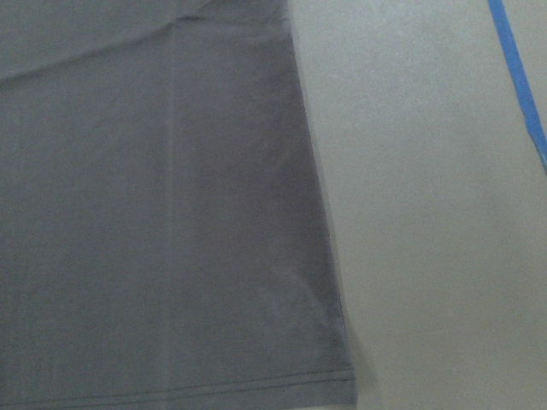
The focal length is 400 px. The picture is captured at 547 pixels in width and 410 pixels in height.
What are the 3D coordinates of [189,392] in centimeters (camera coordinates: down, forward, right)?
(14.1, 29.5, -6.4)

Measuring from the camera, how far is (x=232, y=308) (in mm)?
302

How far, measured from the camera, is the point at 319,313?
0.285m

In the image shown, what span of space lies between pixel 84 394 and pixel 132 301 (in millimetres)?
80

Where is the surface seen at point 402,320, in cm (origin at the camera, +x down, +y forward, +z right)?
(8.1, 27.2, 8.8)

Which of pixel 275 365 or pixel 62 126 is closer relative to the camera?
pixel 275 365

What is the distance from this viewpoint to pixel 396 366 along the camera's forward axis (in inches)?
10.50

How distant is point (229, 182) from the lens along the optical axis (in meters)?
0.325

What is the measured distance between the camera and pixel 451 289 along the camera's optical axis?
26.8 centimetres

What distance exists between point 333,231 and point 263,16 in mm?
203

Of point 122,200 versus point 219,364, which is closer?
point 219,364

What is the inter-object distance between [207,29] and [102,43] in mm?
110

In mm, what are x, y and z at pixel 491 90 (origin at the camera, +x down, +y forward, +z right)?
(-83, 291, 159)

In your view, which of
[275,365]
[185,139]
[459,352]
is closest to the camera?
[459,352]

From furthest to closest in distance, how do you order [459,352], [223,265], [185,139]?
[185,139]
[223,265]
[459,352]

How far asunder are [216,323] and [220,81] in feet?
0.669

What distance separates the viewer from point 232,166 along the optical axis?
0.327 m

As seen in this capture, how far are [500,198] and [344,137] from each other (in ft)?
0.387

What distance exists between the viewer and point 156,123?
1.159 ft

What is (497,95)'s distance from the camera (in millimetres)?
289

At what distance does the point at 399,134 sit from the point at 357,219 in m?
0.072

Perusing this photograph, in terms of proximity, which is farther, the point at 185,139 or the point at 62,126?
the point at 62,126

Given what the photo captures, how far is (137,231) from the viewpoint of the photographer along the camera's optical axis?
335 millimetres
